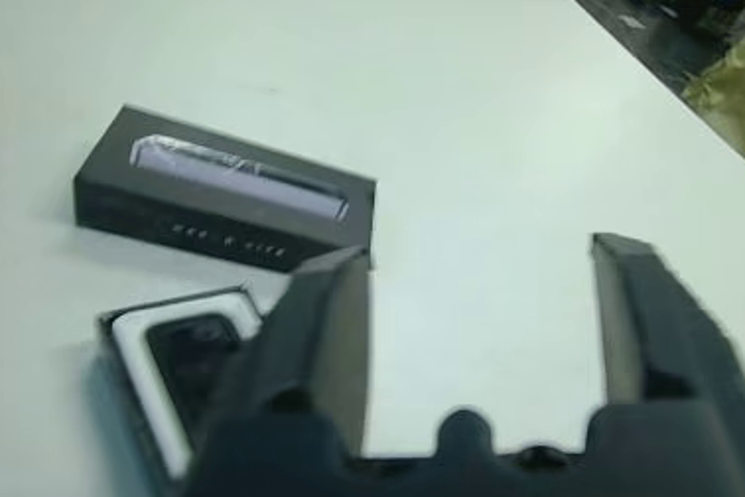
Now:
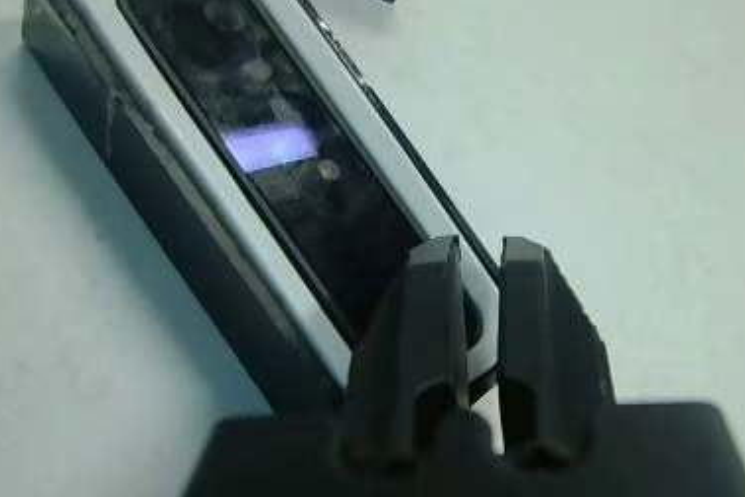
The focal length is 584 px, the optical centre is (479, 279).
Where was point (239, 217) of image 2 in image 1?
[174, 462]
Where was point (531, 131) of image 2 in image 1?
[453, 373]
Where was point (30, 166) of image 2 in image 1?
[82, 428]
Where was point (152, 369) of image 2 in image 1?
out of view
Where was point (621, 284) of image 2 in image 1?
out of view
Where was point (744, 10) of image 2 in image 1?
[723, 238]
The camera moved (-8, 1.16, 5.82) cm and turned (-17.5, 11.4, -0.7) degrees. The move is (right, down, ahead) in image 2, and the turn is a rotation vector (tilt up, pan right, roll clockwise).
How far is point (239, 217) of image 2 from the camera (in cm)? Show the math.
In image 1: (174, 462)
Lens distortion: small
With the camera's turn undone = (174, 462) rotated by (17.5, -11.4, 0.7) degrees = (26, 284)
Disparity in x = 26 - 239 = -213 px
Pixels from centre = 26 - 479 = -453 px
Depth = (focal length * move right - pixels from centre * move ahead) / disparity = (584 * (-8) - (-453) * 5.82) / (-213) = (-4672 - (-2636.46)) / (-213) = -2035.54 / (-213) = 9.6 cm
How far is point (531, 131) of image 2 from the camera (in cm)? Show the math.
In image 1: (453, 373)
Lens distortion: small
With the camera's turn undone = (453, 373) rotated by (17.5, -11.4, 0.7) degrees = (333, 192)
Disparity in x = 333 - 531 = -198 px
Pixels from centre = 333 - 479 = -146 px
Depth = (focal length * move right - pixels from centre * move ahead) / disparity = (584 * (-8) - (-146) * 5.82) / (-198) = (-4672 - (-849.72)) / (-198) = -3822.28 / (-198) = 19.3 cm
